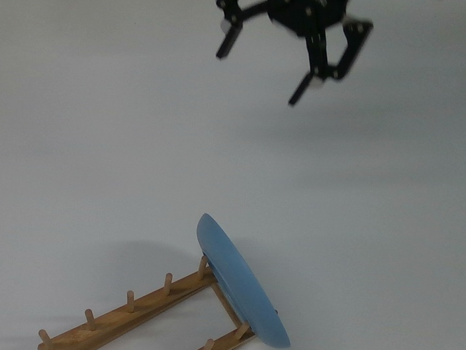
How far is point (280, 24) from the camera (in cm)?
58.6
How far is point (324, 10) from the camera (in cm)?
56.2
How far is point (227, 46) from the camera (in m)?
0.62
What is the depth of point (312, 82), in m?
0.59
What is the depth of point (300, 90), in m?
0.60
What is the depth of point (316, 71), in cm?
58.2
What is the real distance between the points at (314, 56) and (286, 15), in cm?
4.8
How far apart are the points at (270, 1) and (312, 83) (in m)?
0.09
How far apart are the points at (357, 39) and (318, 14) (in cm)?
4.4
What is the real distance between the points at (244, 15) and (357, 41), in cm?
11.5
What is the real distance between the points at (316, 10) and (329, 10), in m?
0.01
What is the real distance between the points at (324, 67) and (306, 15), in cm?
5.4
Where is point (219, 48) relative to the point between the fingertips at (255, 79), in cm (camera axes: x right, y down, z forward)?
-3.9, -3.1, -0.4
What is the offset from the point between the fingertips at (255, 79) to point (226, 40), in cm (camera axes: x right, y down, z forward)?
-3.3, -3.8, -1.1
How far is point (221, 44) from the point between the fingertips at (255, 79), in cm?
5.2
